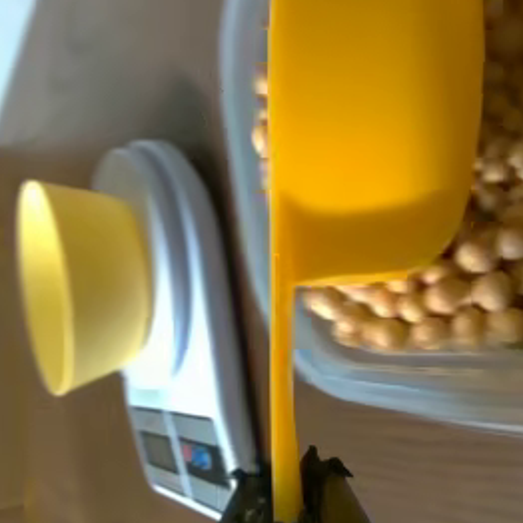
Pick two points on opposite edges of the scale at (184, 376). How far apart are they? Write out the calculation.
Physical size ≈ 21.3 cm
Edge pixels: (147, 142), (205, 513)
Apparent size = sqrt((205 - 147)^2 + (513 - 142)^2) = 376 px
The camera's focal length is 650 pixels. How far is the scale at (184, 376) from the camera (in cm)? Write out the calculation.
Distance from the camera = focal length * physical size / apparent size = 650 * 21.3 / 376 = 36.8 cm
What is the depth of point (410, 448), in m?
0.235
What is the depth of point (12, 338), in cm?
105.3
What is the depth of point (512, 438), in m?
0.195
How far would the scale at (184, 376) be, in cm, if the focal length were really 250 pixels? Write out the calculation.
Distance from the camera = focal length * physical size / apparent size = 250 * 21.3 / 376 = 14.2 cm
